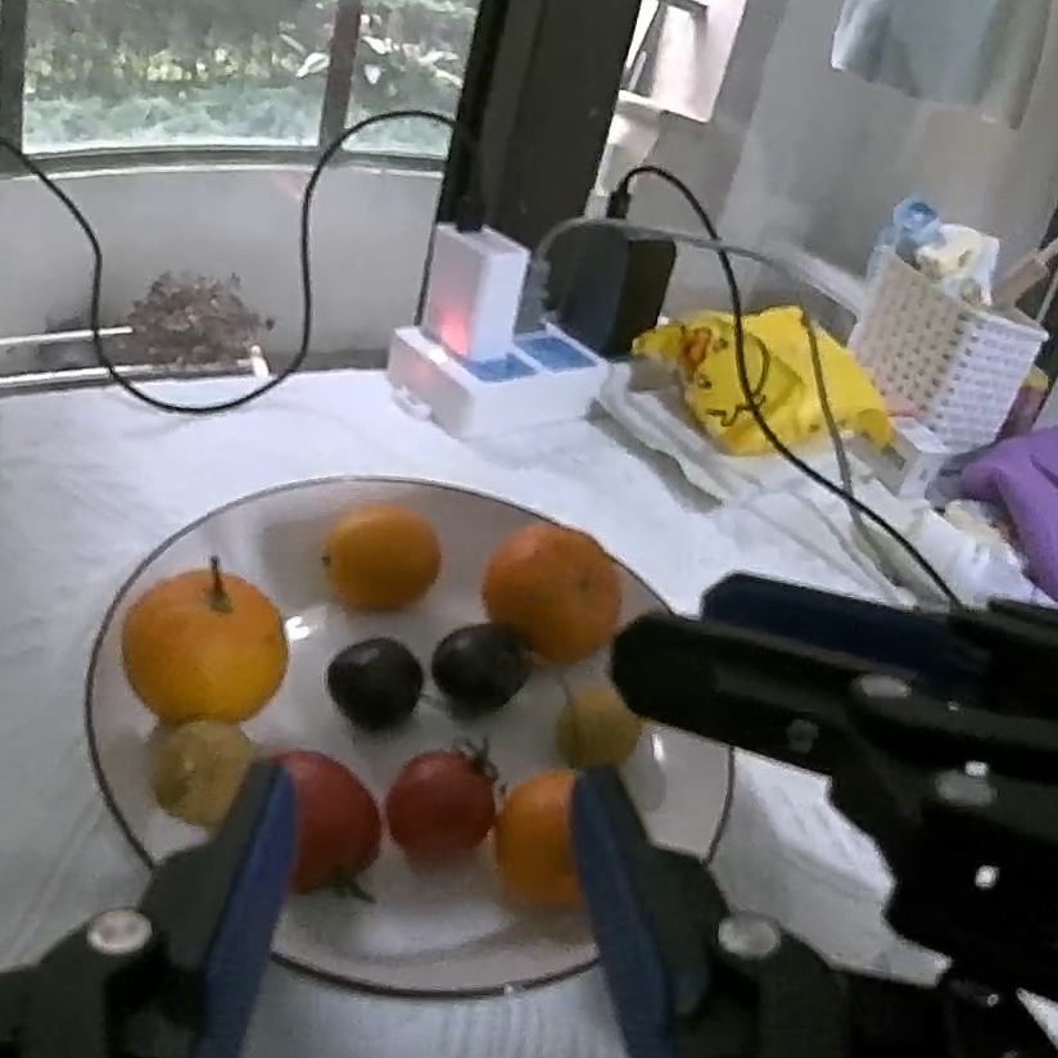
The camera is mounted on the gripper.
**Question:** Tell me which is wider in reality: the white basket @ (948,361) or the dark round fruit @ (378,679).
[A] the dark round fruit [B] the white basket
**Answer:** [B]

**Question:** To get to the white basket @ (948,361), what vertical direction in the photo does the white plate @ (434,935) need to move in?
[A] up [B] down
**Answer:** [A]

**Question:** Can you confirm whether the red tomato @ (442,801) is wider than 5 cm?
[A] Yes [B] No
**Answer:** [B]

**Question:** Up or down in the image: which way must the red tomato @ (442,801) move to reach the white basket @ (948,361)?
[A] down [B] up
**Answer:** [B]

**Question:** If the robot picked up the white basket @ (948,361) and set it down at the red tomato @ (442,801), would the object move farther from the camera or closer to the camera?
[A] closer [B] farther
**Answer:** [A]

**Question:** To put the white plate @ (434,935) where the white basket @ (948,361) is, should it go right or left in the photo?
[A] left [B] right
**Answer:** [B]

